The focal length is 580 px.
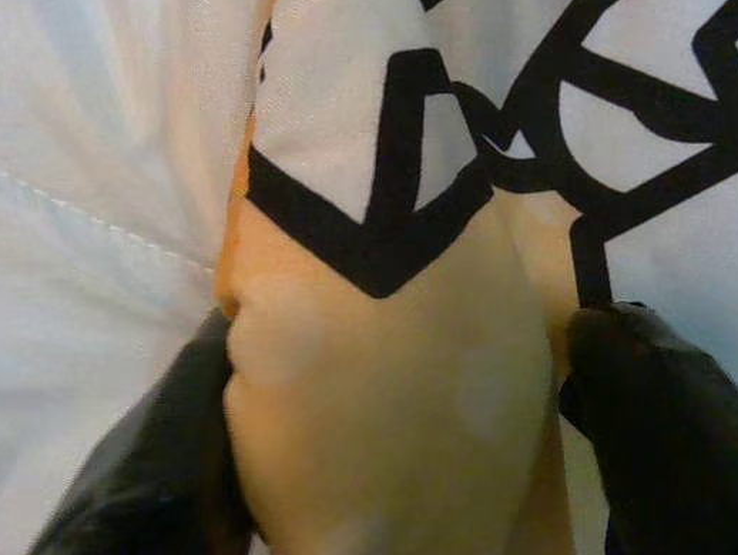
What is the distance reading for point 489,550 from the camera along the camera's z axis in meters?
0.079

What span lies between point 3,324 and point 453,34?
9.1cm

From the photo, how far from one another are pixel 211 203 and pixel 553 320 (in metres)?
0.060

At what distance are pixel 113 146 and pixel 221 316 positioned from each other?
0.129 ft

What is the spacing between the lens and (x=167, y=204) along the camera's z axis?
0.098 metres

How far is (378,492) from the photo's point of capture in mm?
70

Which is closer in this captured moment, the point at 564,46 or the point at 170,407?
the point at 170,407

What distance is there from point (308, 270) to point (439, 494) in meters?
0.033

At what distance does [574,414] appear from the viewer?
0.290 feet

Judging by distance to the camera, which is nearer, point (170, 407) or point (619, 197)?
point (170, 407)

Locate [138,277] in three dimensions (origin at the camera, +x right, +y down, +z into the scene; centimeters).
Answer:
(-3.4, 0.0, 8.7)

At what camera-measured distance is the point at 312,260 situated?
2.87 inches

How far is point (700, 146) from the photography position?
0.099 m

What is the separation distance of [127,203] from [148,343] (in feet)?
0.094

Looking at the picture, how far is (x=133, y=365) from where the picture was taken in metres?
0.092

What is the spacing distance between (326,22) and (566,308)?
0.197ft

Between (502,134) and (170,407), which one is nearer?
(170,407)

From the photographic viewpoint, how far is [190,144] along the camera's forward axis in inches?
3.70

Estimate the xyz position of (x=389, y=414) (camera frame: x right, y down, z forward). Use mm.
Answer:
(3, 17, 71)

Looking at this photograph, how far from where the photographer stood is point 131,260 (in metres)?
0.088

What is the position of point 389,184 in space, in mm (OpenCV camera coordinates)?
(3, -12, 73)
